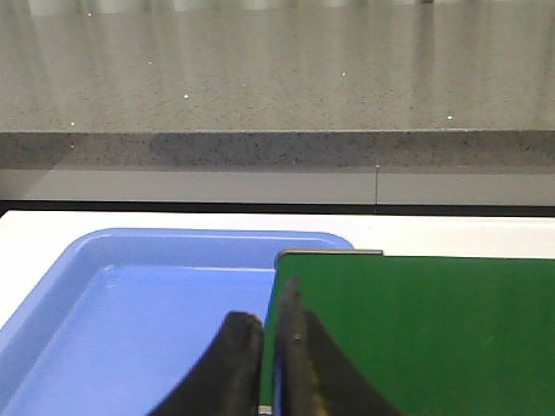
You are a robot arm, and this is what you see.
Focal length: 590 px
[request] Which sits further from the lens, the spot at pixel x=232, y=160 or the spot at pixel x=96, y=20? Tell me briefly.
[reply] The spot at pixel x=96, y=20, by depth.
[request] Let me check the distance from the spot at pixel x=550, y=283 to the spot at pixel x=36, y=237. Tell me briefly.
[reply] Roughly 48.8 cm.
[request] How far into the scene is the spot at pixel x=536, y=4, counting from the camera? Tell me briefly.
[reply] The spot at pixel x=536, y=4 sits about 103.3 cm away.
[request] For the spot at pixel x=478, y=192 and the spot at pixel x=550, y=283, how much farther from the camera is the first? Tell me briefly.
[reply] Close to 20.7 cm.
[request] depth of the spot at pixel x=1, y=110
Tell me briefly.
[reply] Depth: 69.0 cm.
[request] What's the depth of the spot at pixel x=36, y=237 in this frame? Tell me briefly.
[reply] It's roughly 62.3 cm from the lens.
